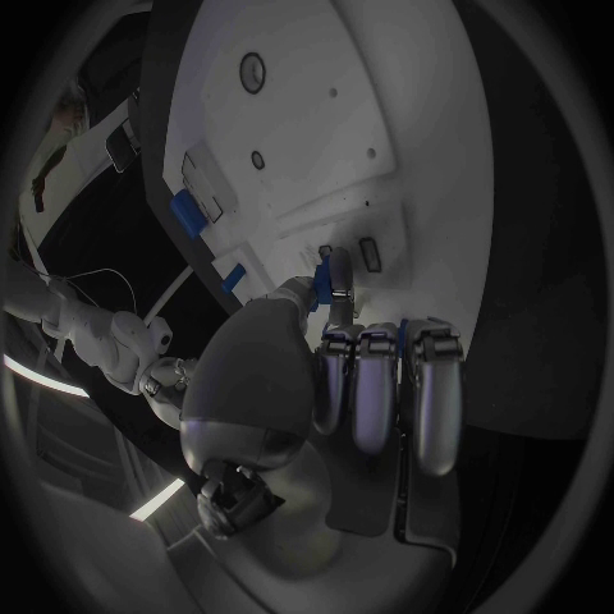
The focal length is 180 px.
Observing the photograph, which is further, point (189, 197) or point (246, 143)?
point (189, 197)

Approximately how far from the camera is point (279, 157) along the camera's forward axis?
0.097 m

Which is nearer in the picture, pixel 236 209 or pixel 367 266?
pixel 367 266

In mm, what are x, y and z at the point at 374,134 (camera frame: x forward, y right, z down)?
(62, 30, -65)

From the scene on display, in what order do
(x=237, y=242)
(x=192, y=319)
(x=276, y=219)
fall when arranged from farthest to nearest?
1. (x=192, y=319)
2. (x=237, y=242)
3. (x=276, y=219)

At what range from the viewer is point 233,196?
6.14 inches

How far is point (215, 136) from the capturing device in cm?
11.2

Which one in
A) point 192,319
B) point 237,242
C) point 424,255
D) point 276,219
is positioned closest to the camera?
point 424,255

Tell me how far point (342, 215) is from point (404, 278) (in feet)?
0.176

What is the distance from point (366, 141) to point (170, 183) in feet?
1.065

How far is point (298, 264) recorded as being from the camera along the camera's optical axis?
16.3cm

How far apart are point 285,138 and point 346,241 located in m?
0.067

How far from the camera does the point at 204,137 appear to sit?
4.70 inches

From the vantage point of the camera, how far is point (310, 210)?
12.4 centimetres

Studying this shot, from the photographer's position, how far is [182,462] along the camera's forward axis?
1000mm

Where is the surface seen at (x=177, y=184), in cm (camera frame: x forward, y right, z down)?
(20.3, -21.3, -16.0)

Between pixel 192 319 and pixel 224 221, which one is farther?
pixel 192 319

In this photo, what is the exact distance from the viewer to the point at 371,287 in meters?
0.130

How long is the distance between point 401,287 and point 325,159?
0.271 ft

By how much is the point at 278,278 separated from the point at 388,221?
157mm

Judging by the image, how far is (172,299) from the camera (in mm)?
1090

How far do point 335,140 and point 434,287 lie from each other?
0.099m

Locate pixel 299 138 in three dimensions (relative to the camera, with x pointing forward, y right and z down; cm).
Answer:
(8.2, -0.6, -7.9)
